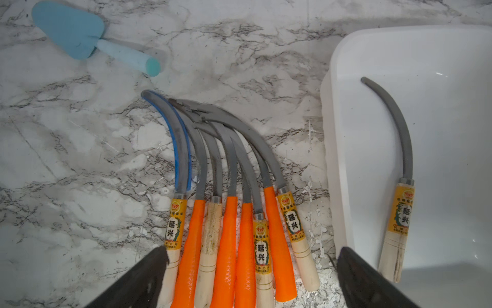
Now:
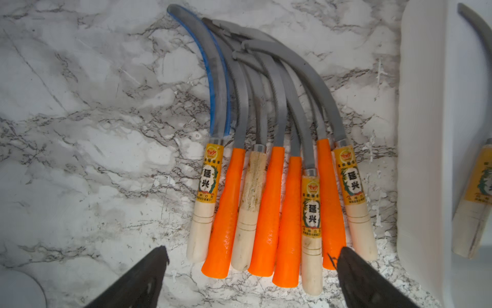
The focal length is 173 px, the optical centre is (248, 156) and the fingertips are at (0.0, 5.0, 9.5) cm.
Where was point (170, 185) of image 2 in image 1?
[143, 235]
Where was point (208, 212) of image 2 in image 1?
[173, 258]
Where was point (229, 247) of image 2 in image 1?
[192, 287]
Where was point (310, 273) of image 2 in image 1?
[262, 306]
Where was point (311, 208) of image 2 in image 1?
[259, 247]
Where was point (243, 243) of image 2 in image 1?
[203, 284]
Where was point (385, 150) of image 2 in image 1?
[321, 191]
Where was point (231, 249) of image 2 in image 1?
[194, 289]
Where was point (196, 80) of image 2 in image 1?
[164, 146]
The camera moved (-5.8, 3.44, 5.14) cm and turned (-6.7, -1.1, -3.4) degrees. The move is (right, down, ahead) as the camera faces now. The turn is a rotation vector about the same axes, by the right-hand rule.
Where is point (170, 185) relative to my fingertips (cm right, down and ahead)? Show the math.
Same point in image 1: (143, 235)
Lens distortion: small
With the camera's turn undone = (143, 235) rotated by (6.7, 1.1, 3.4) degrees = (148, 205)
Parallax in x = 148 - 170 = -22 px
Pixels from centre = 148 - 248 = -100 px
Depth = (focal length * move right - pixels from centre * move ahead) / parallax = (173 * (-5.8) - (-100) * 5.14) / (-22) = (-1003.4 - (-514)) / (-22) = -489.4 / (-22) = 22.2 cm
Right of the camera ≈ -10.0 cm
Down from the camera ≈ 3.5 cm
From the fingertips = (right, down, depth) - fingertips = (-10.0, 3.5, 22.2) - (0.0, 5.0, 9.5) = (-10.0, -1.5, 12.7) cm
Between the fingers? no
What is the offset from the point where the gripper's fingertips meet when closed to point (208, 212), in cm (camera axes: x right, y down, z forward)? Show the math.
Same point in image 1: (173, 258)
Lens distortion: small
With the camera's turn undone = (173, 258) rotated by (6.7, 1.1, 3.4) degrees = (176, 228)
Parallax in x = 176 - 208 = -32 px
Pixels from centre = 176 - 248 = -72 px
Depth = (focal length * move right - pixels from centre * move ahead) / parallax = (173 * (-5.8) - (-72) * 5.14) / (-32) = (-1003.4 - (-370.08)) / (-32) = -633.32 / (-32) = 19.8 cm
Right of the camera ≈ -4.5 cm
Down from the camera ≈ 5.9 cm
From the fingertips = (right, down, depth) - fingertips = (-4.5, 5.9, 19.8) - (0.0, 5.0, 9.5) = (-4.5, 0.9, 10.3) cm
Between the fingers? no
